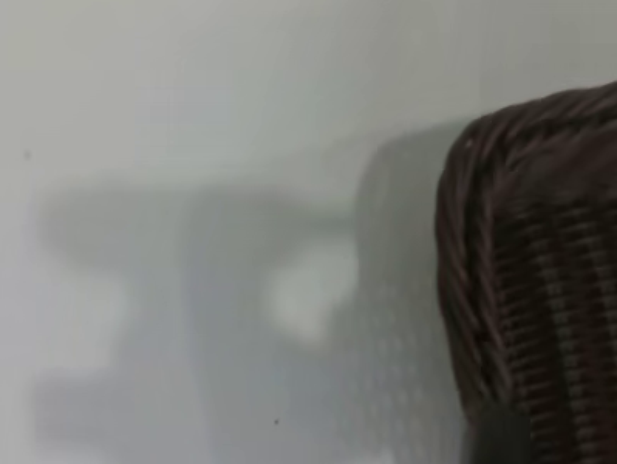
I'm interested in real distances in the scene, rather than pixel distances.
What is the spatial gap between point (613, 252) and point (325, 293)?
0.375ft

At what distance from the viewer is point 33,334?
1.174 feet

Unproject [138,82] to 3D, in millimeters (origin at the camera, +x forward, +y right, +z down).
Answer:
(369, -65, -57)

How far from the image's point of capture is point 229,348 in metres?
0.365

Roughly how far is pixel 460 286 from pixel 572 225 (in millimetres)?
111

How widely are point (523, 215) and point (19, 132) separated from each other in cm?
19.5

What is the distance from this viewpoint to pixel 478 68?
383mm

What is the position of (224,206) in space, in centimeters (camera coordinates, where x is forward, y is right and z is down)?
(36.9, -3.2, -1.0)

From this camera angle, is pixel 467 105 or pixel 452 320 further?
pixel 467 105

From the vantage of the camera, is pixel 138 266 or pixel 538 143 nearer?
pixel 538 143

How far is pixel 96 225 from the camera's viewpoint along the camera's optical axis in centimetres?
36.3

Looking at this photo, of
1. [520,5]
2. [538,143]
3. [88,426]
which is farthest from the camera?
[520,5]

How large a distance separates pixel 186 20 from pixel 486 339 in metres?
0.180

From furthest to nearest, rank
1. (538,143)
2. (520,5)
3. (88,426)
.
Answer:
(520,5), (88,426), (538,143)

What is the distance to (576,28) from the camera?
38.8 centimetres

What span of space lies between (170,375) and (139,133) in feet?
0.306

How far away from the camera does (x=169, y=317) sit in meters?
0.363

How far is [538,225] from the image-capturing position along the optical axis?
1.206ft

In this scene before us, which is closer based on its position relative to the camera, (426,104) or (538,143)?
(538,143)

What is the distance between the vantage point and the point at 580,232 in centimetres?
36.9

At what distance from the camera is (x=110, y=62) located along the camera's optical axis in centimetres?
36.8

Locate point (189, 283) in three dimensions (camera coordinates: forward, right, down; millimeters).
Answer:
(365, -46, 20)

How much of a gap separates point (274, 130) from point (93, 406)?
12.6 cm
